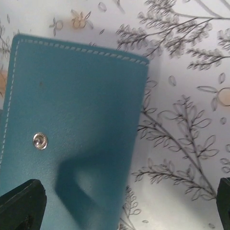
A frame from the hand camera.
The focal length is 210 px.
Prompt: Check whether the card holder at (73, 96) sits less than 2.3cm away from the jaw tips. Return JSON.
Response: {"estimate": false}

